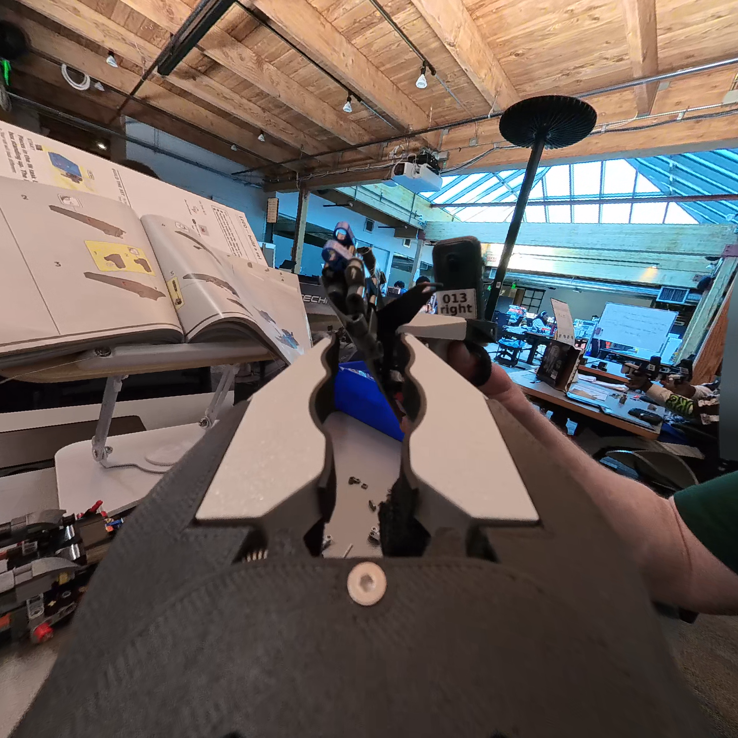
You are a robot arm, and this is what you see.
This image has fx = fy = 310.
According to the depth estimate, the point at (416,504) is seven centimetres from the camera.
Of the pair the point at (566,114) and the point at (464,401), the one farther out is the point at (566,114).
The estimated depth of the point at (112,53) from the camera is four hundred nineteen centimetres.
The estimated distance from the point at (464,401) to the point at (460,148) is five hundred forty-eight centimetres.
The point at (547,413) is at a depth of two hundred twenty-two centimetres.
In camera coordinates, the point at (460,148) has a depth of four hundred forty centimetres.
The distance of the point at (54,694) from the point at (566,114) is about one hundred ninety-three centimetres.
